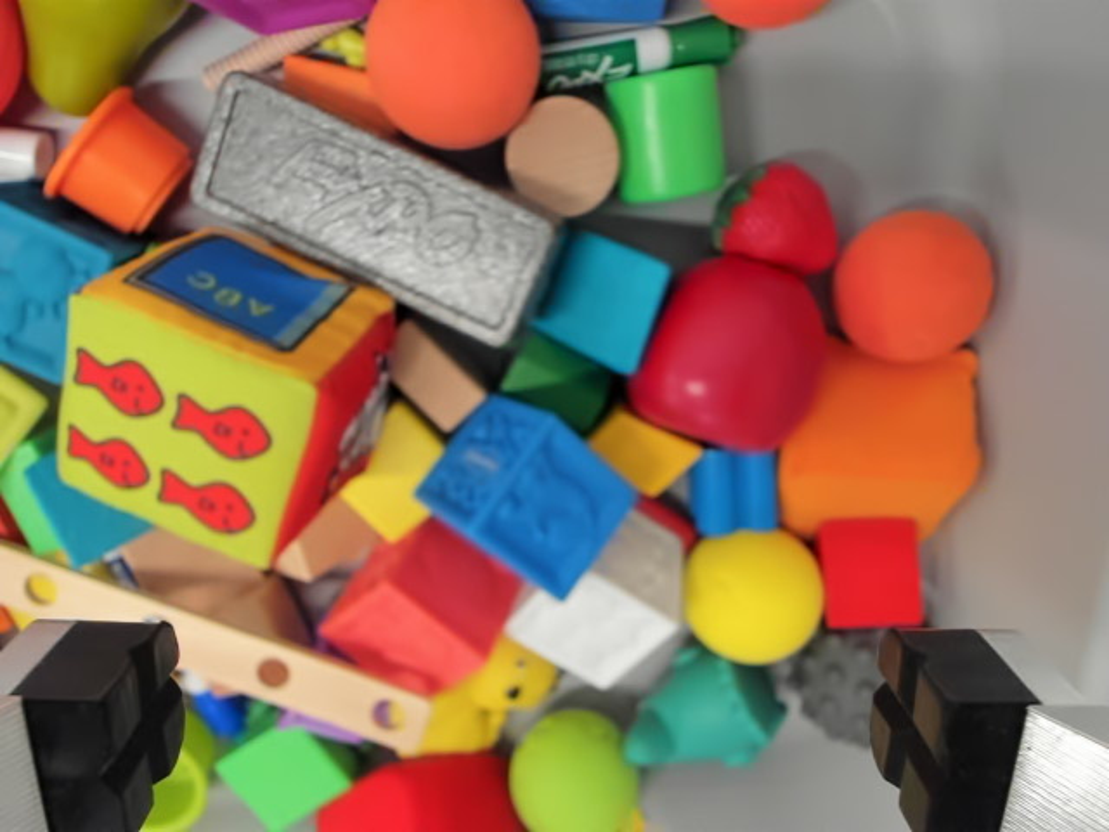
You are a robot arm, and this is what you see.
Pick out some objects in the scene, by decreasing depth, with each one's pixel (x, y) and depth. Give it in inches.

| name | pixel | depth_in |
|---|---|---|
| red block | [468, 793] | 16.0 |
| red block | [870, 567] | 15.2 |
| blue block | [730, 493] | 14.8 |
| yellow ball | [754, 598] | 14.6 |
| orange block | [877, 439] | 14.5 |
| wooden strip with holes | [291, 676] | 14.3 |
| red block | [427, 611] | 13.9 |
| blue block | [85, 527] | 13.6 |
| toy strawberry | [777, 214] | 13.4 |
| orange ball | [914, 285] | 13.4 |
| green marker | [570, 65] | 13.4 |
| blue block | [605, 297] | 13.3 |
| green plastic cup | [669, 123] | 12.9 |
| red plastic apple | [735, 357] | 12.9 |
| blue block | [49, 248] | 12.5 |
| blue block | [515, 481] | 12.5 |
| gray felt eraser | [451, 248] | 12.4 |
| orange ball | [447, 73] | 11.3 |

